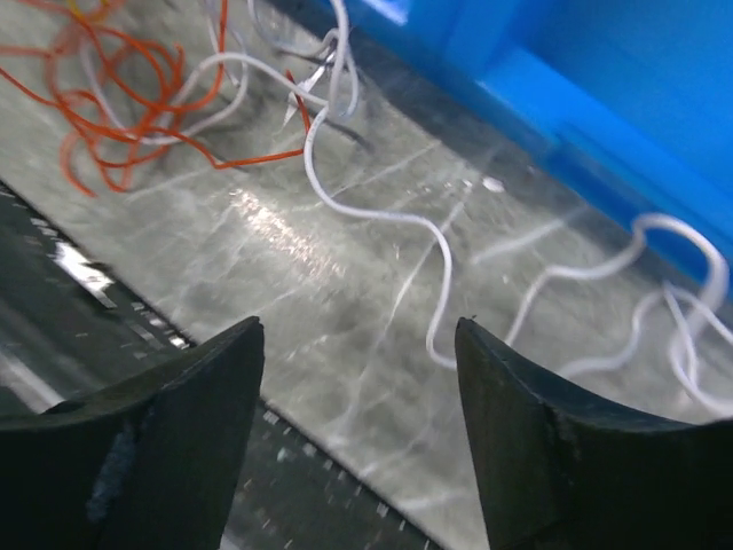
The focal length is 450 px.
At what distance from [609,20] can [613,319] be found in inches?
4.47

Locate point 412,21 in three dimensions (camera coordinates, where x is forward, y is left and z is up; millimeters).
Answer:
(122, -10, 69)

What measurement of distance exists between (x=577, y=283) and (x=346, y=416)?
0.366 ft

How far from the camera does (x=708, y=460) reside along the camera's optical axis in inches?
1.57

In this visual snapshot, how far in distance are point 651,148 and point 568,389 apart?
7.5cm

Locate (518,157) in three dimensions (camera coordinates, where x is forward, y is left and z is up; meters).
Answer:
(0.177, -0.056, 0.045)

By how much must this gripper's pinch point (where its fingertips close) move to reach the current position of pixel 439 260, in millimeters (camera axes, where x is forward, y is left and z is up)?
(36, -31, 23)

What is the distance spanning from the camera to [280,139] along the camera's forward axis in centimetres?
18.9

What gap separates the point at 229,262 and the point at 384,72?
10.3cm

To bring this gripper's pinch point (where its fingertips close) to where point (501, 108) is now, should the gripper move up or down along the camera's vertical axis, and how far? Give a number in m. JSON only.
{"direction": "up", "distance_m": 0.066}

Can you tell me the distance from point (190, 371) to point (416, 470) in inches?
5.19

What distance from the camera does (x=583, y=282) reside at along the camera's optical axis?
0.585ft

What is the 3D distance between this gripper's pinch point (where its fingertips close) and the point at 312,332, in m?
0.052

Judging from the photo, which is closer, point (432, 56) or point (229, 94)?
point (432, 56)

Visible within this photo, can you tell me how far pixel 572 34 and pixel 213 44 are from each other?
14.5cm

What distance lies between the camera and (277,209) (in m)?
0.192

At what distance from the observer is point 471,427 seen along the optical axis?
123 mm

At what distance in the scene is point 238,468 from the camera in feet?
0.401

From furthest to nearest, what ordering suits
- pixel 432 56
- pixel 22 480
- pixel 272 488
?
pixel 272 488 > pixel 432 56 > pixel 22 480

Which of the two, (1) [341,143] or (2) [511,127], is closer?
(2) [511,127]

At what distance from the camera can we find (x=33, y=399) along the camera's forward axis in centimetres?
21.2

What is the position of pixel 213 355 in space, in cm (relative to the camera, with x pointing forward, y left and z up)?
(10.5, 3.8, -1.9)

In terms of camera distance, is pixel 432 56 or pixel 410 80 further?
pixel 410 80

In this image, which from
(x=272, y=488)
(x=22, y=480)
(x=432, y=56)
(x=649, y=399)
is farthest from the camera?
(x=272, y=488)

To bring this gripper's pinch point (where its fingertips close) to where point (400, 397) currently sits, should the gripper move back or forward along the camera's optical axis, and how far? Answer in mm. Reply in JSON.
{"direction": "forward", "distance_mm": 44}

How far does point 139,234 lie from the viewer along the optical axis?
20.2cm

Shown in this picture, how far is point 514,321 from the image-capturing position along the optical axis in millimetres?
183
